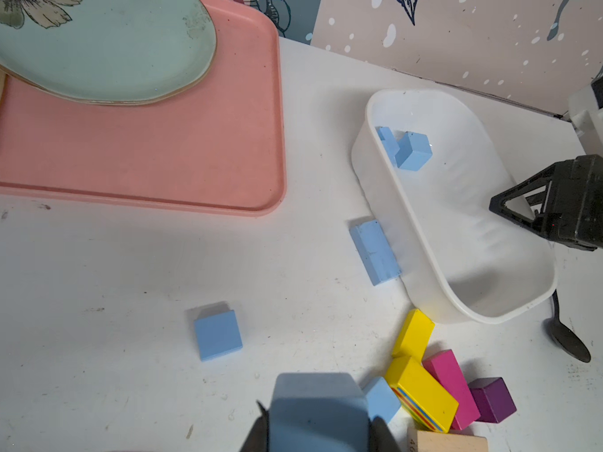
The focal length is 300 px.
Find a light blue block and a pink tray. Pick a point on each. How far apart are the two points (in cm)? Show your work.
Light blue block: at (368, 236), depth ≈ 30.9 cm
Pink tray: at (190, 152), depth ≈ 28.3 cm
Difference across the image ≈ 18.6 cm
Depth difference = 30.9 - 28.3 = 2.6 cm
Straight-line distance = sqrt(difference across the image^2 + depth difference^2) = sqrt(18.6^2 + 2.6^2) = 18.8 cm
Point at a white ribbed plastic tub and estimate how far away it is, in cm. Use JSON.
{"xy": [477, 267], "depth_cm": 36.0}
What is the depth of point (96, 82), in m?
0.263
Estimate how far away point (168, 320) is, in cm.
23.0
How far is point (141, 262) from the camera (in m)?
0.237
